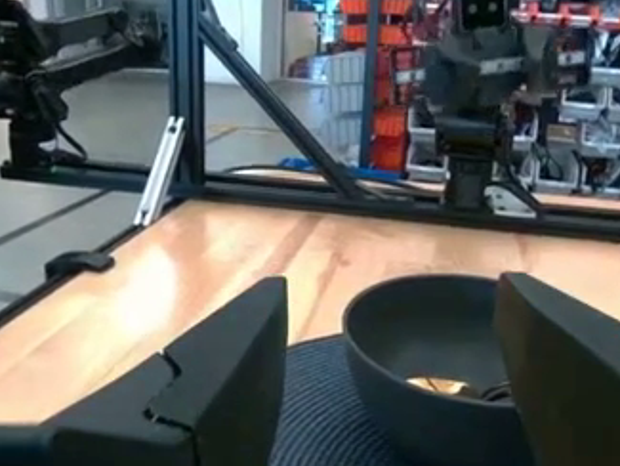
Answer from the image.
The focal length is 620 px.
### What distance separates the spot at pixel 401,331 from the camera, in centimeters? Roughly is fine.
About 41 cm

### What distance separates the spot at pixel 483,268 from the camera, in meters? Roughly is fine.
About 0.63 m

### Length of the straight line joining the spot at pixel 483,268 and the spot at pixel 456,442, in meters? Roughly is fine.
About 0.36 m

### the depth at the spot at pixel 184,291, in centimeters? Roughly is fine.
About 56 cm

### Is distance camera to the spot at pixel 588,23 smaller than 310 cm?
Yes

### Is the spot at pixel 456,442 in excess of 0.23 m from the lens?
Yes

